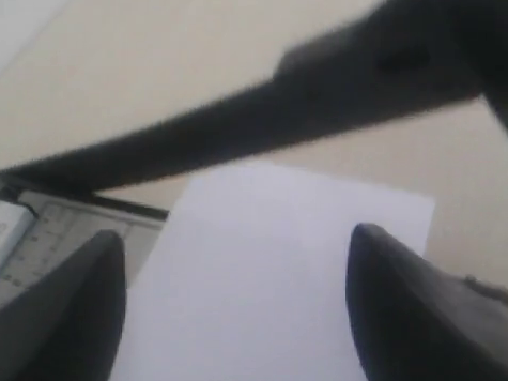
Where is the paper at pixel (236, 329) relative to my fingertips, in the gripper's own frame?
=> left by 0.1 centimetres, down by 6.2 centimetres, forward by 6.1 centimetres
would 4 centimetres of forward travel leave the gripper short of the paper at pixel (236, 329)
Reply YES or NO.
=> YES
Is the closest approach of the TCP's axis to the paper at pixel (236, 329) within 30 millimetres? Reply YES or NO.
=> NO
